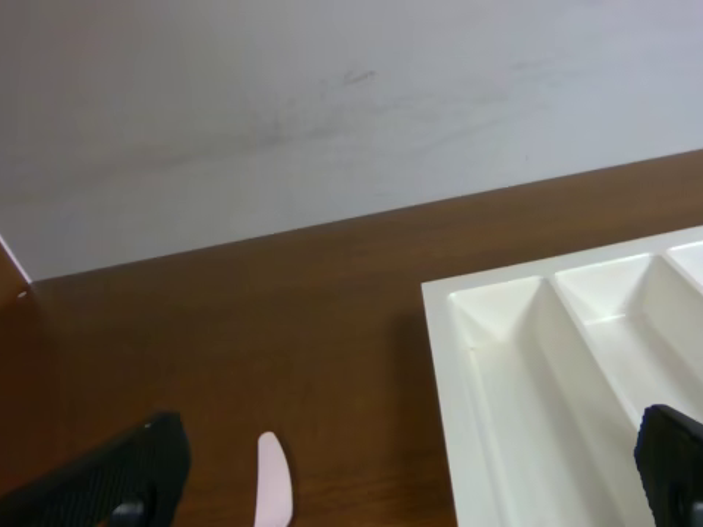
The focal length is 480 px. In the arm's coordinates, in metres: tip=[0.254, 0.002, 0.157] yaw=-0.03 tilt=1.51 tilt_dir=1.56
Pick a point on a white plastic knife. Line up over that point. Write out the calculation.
White plastic knife: pixel (276, 476)
Where the gripper would land: below the picture
Error right in the picture: about -0.122 m
Error up in the picture: about 0.124 m
Picture right, in the arm's axes = (cos(yaw), sin(yaw)) = (cos(-0.03), sin(-0.03)) = (1.000, -0.030)
Picture up, in the arm's axes = (-sin(yaw), cos(yaw)) = (0.030, 1.000)
Move = error right * picture right + error up * picture up = -0.122 * (1.000, -0.030) + 0.124 * (0.030, 1.000) = (-0.118, 0.128) m
Target = tip + move = (0.254, 0.002) + (-0.118, 0.128) = (0.136, 0.130) m
Length of the move = sqrt((-0.118)^2 + 0.128^2) = 0.174 m
Lined up to begin with (within 0.02 m)? 0.174 >= 0.02, so no
